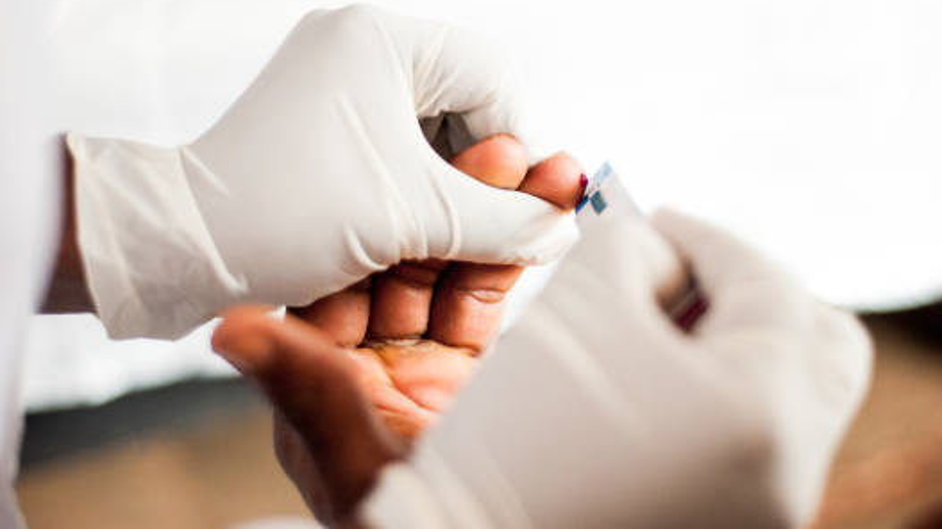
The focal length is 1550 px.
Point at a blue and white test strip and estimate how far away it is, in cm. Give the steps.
Position in the image: (624, 206)
Edge pixels: (590, 179), (696, 320)
Apparent span = √((696 - 590)² + (320 - 179)²) = 176 px
Actual span ≈ 6.5 cm
Distance = focal length · actual span / apparent span = 1550 · 6.5 / 176 = 57.2 cm
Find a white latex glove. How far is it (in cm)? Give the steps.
Position in the image: (308, 181)
Edge pixels: (83, 256), (519, 109)
Apparent span = √((519 - 83)² + (256 - 109)²) = 460 px
Actual span ≈ 17.0 cm
Distance = focal length · actual span / apparent span = 1550 · 17.0 / 460 = 57.3 cm
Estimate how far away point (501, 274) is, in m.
0.624
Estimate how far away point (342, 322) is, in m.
0.601
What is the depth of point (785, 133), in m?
0.749
